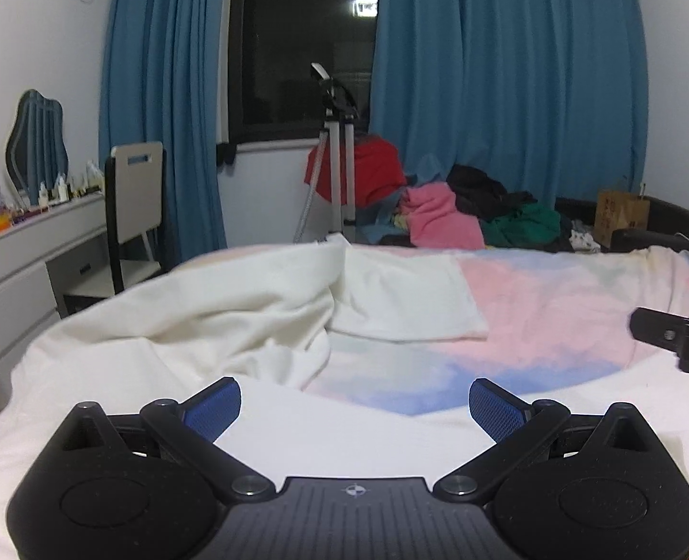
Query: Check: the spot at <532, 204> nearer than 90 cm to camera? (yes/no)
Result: No
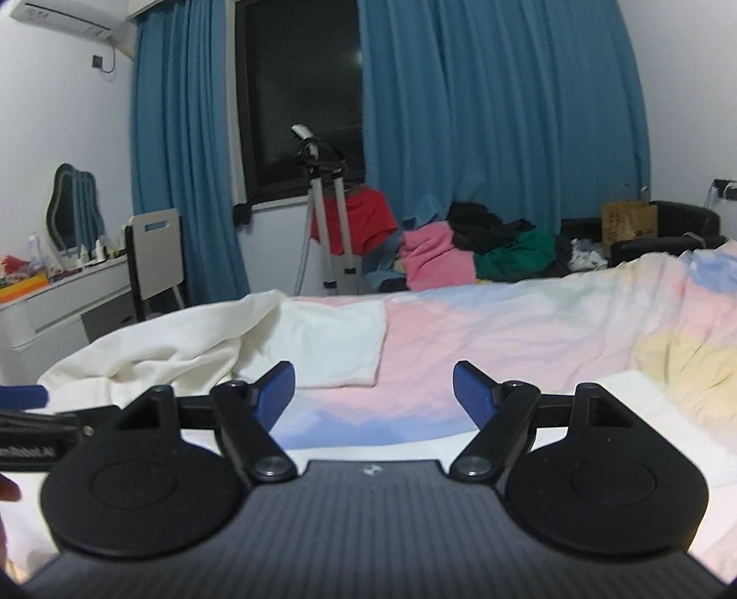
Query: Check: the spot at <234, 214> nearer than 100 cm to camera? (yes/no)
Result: No
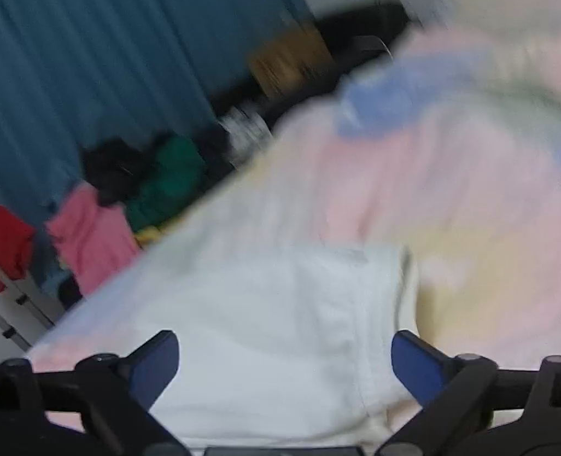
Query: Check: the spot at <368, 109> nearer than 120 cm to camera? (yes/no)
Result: Yes
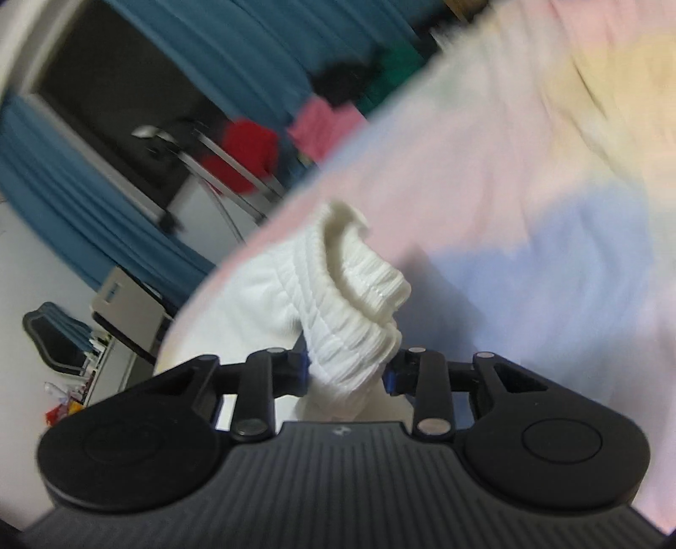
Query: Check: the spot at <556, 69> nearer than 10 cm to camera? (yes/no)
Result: No
